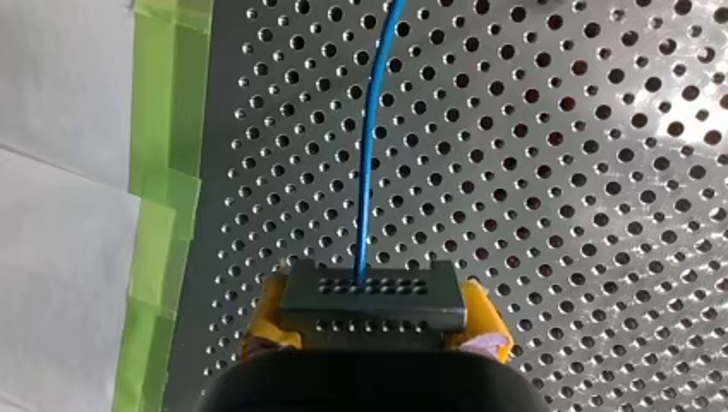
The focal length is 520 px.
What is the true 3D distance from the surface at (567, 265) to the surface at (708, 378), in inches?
Straight line: 4.6 inches.
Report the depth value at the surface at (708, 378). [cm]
Estimated at 32.9 centimeters.
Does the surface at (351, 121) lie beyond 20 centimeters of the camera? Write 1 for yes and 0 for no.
1
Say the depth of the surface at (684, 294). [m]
0.314 meters or so.
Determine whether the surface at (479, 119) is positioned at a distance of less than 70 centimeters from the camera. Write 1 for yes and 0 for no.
1
